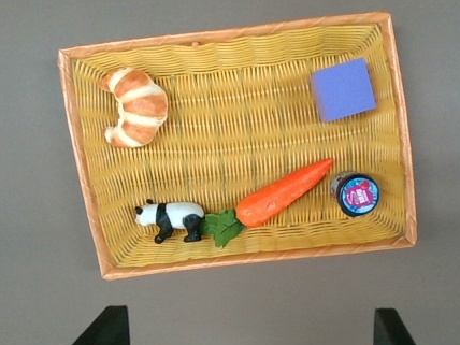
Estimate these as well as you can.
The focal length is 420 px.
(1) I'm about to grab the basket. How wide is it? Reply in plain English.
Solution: Something like 27.7 cm.
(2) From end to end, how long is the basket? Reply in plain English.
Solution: around 39.7 cm
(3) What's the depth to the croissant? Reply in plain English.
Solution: The camera is 50.1 cm from the croissant.
